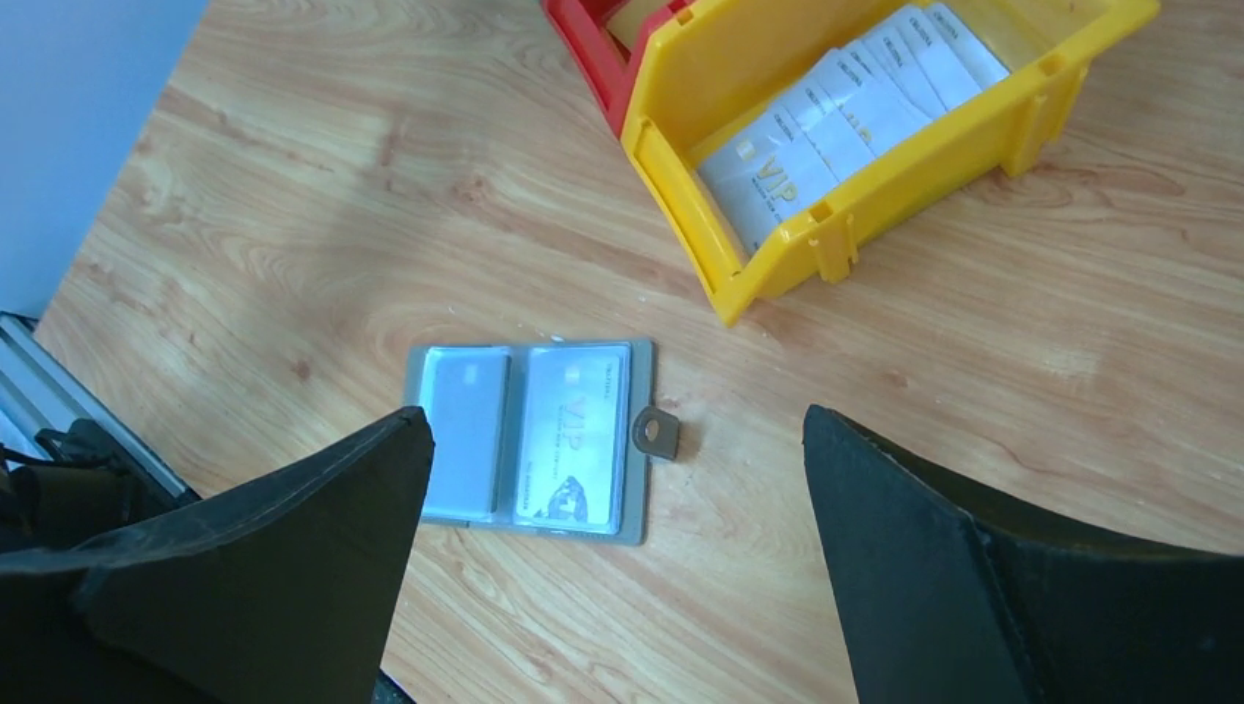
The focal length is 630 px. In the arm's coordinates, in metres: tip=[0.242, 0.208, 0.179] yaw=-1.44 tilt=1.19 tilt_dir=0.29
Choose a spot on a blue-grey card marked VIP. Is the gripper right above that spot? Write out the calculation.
Blue-grey card marked VIP: pixel (568, 497)
Going straight down, the gripper lands at: (743, 478)
Offset right in the picture ≈ -0.089 m
Offset up in the picture ≈ -0.007 m
Picture right, in the arm's axes = (cos(yaw), sin(yaw)) = (cos(-1.44), sin(-1.44)) = (0.130, -0.991)
Picture up, in the arm's axes = (-sin(yaw), cos(yaw)) = (0.991, 0.130)
Move = offset right · picture right + offset up · picture up = -0.089 · (0.130, -0.991) + (-0.007) · (0.991, 0.130) = (-0.019, 0.087) m
Target = tip + move = (0.242, 0.208) + (-0.019, 0.087) = (0.223, 0.295) m
Distance to move = √((-0.019)² + 0.087²) = 0.089 m
Lined up (within 0.02 m)? 0.089 ≥ 0.02, so no
